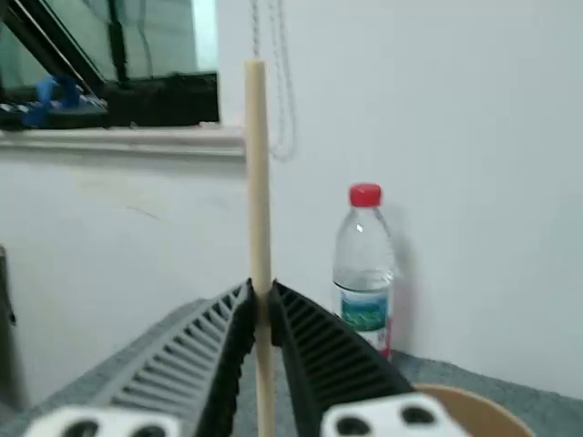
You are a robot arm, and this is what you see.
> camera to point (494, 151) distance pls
40.6 cm from the camera.
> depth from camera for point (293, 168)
The camera is 52.0 cm from point (293, 168).
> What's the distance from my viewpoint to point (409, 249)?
The depth is 46.9 cm.
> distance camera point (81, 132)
About 68.0 cm from the camera.
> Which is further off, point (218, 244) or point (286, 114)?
My answer is point (218, 244).
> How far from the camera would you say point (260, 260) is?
I'd estimate 12.5 cm.
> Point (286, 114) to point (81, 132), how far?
Roughly 38.0 cm.
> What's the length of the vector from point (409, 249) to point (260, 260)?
Roughly 37.4 cm.
